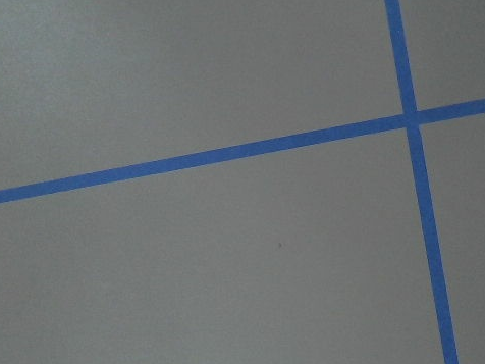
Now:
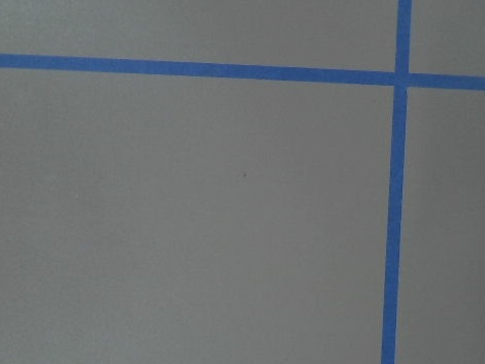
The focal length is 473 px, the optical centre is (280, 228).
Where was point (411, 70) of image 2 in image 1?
[419, 108]
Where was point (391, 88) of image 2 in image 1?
[403, 129]
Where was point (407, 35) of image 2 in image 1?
[407, 74]
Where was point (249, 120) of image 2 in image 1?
[273, 193]
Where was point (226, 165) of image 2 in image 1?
[261, 239]
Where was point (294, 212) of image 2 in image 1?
[335, 270]
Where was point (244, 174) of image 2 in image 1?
[279, 244]
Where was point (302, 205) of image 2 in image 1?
[340, 261]
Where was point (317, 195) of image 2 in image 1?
[353, 249]
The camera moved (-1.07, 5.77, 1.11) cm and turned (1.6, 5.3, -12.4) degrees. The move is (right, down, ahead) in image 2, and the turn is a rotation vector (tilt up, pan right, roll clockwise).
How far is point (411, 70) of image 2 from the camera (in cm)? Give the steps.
In image 1: (419, 108)
Lens distortion: small
Corrected for the turn = (419, 108) rotated by (-1.6, -5.3, 12.4) degrees = (392, 152)
Shift in y = 152 - 70 = 82 px
Pixels from centre = 152 - 228 = -76 px
Depth = (focal length · move down - pixels from centre · move ahead) / shift = (473 · 5.77 - (-76) · 1.11) / 82 = (2729.21 - (-84.36)) / 82 = 2813.57 / 82 = 34.3 cm
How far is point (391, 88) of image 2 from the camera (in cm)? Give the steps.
In image 1: (403, 129)
Lens distortion: small
Corrected for the turn = (403, 129) rotated by (-1.6, -5.3, 12.4) degrees = (373, 168)
Shift in y = 168 - 88 = 80 px
Pixels from centre = 168 - 228 = -60 px
Depth = (focal length · move down - pixels from centre · move ahead) / shift = (473 · 5.77 - (-60) · 1.11) / 80 = (2729.21 - (-66.6)) / 80 = 2795.81 / 80 = 34.9 cm
